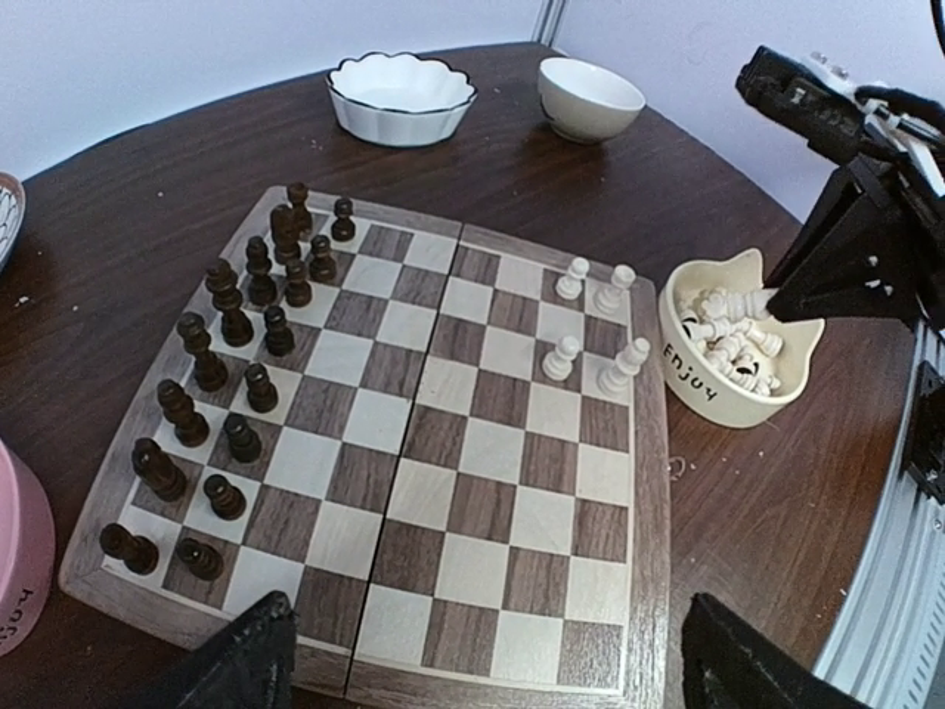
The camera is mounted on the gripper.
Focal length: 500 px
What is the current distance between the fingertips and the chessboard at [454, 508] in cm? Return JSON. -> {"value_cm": 13.0}
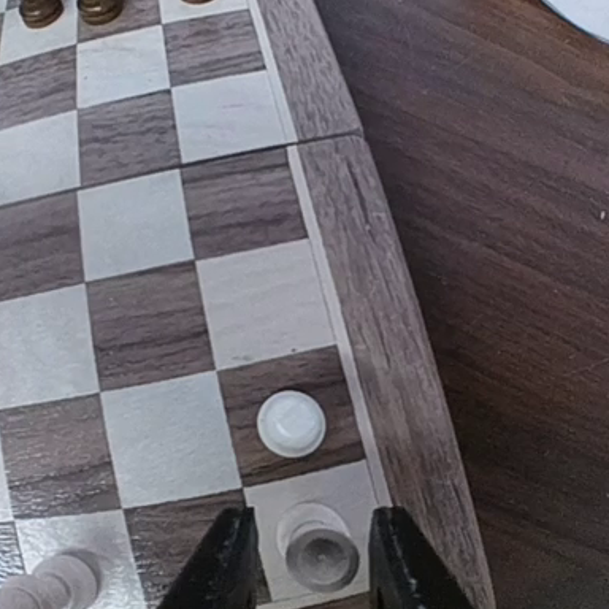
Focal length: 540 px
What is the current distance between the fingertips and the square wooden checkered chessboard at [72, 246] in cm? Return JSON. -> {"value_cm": 9.7}
